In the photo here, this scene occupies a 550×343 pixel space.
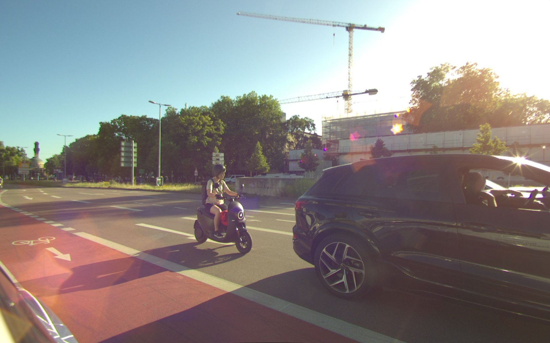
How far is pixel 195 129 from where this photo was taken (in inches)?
2469

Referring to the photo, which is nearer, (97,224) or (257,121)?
(97,224)

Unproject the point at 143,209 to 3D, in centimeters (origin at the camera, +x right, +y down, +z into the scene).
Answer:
(-569, 167, 1273)

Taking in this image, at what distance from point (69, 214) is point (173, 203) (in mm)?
4766

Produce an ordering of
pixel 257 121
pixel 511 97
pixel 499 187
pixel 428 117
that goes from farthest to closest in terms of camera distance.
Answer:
pixel 257 121
pixel 428 117
pixel 511 97
pixel 499 187

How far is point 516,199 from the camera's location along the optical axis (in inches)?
142

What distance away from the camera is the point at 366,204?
3.14m

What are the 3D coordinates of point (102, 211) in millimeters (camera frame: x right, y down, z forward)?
(-7202, 1707, 12249)

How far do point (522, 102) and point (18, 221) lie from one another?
73.3 m

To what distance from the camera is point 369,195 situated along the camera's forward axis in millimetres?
3314

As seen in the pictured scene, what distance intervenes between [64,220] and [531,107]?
264ft

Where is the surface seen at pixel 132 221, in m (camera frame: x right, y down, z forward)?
(-4.52, 1.63, 9.36)

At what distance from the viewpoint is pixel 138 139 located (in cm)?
7409

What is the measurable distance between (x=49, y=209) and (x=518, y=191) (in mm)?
16284

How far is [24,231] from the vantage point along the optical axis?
7850 mm

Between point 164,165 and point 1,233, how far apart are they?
177 feet

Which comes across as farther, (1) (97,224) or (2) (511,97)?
(2) (511,97)

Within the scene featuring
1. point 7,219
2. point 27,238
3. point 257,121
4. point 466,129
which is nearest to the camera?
point 27,238

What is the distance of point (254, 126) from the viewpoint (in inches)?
3147

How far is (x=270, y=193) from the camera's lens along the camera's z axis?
1691 centimetres

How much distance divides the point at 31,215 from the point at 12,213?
1.62 meters

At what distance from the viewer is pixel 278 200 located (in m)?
15.6

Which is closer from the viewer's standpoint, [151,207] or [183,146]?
[151,207]
